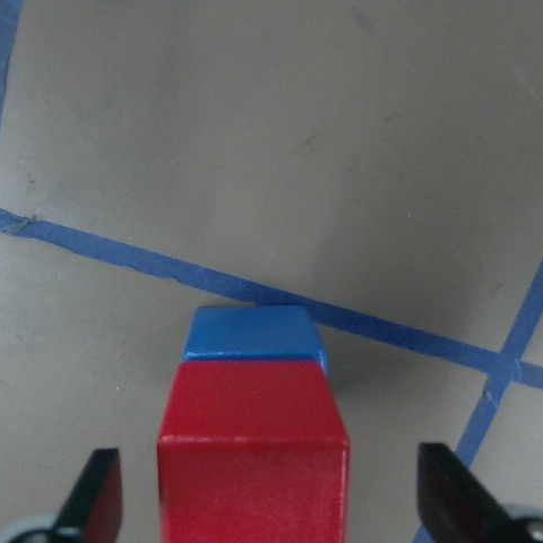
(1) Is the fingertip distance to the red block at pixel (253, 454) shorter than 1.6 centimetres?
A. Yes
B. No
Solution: B
